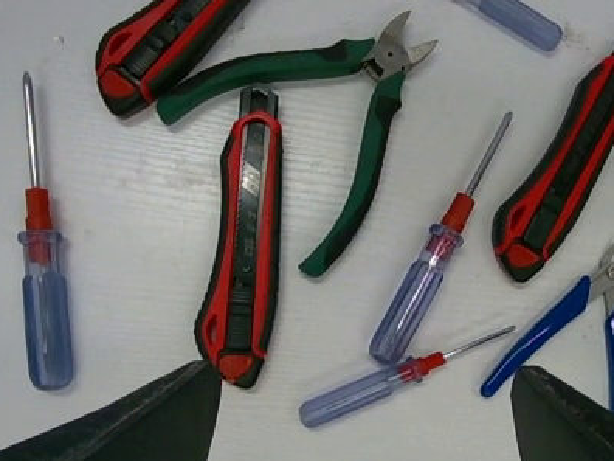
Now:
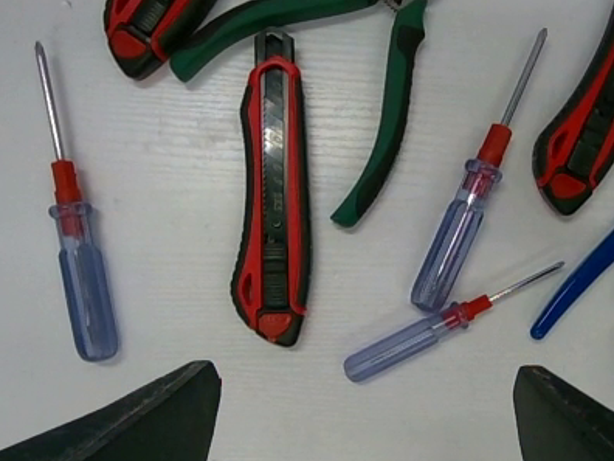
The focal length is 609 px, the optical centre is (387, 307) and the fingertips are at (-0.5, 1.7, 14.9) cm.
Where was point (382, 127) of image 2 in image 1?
[354, 185]
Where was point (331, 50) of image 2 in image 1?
[312, 110]
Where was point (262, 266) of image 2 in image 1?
[228, 307]
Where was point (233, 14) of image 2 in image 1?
[222, 68]
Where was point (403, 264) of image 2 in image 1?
[364, 317]
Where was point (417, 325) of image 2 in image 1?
[374, 376]
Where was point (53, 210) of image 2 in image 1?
[22, 235]
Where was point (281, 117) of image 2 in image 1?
[259, 167]
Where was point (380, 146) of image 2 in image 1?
[352, 203]
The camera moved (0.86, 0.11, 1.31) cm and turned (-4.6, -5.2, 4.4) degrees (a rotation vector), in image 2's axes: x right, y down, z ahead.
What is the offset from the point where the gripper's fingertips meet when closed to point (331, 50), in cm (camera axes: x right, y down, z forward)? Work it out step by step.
In image 1: (312, 110)
Lens distortion: small
With the camera's turn undone = (312, 110) rotated by (4.6, 5.2, -4.4) degrees = (349, 61)
Shift in x = 349 - 331 = 18 px
Pixels from centre = 349 - 387 = -38 px
Depth = (focal length * move right - pixels from centre * move ahead) / shift = (609 * 0.86 - (-38) * 1.31) / 18 = (523.74 - (-49.78)) / 18 = 573.52 / 18 = 31.9 cm
Right of the camera: about -3.0 cm
Down from the camera: about -13.6 cm
From the fingertips = (right, down, depth) - fingertips = (-3.0, -13.6, 31.9) - (-0.5, 1.7, 14.9) = (-2.5, -15.3, 17.0) cm
Between the fingers? no
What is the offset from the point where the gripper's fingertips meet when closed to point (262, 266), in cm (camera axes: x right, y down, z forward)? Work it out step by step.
In image 1: (228, 307)
Lens distortion: small
With the camera's turn undone = (228, 307) rotated by (4.6, 5.2, -4.4) degrees = (284, 268)
Shift in x = 284 - 262 = 22 px
Pixels from centre = 284 - 387 = -103 px
Depth = (focal length * move right - pixels from centre * move ahead) / shift = (609 * 0.86 - (-103) * 1.31) / 22 = (523.74 - (-134.93)) / 22 = 658.67 / 22 = 29.9 cm
Right of the camera = (x - centre x) * depth / focal length = (262 - 387) * 29.9 / 609 = -6.1 cm
Down from the camera = (y - centre y) * depth / focal length = (266 - 307) * 29.9 / 609 = -2.0 cm
From the fingertips = (right, down, depth) - fingertips = (-6.1, -2.0, 29.9) - (-0.5, 1.7, 14.9) = (-5.6, -3.7, 15.0) cm
Between the fingers? no
